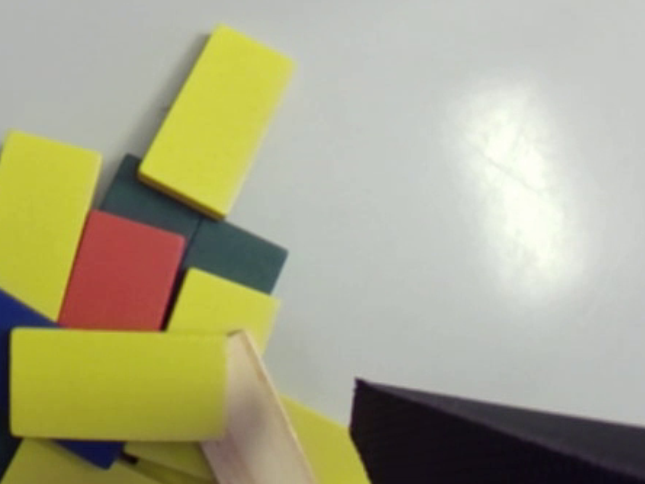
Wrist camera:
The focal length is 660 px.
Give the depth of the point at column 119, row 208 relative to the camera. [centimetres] 13.5 centimetres
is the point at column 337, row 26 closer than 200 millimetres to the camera yes
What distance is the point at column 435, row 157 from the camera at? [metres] 0.164 metres
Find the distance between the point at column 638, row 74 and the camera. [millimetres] 188 millimetres
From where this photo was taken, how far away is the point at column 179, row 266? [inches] 5.4 inches
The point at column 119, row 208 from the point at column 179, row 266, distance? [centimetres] 1.8 centimetres
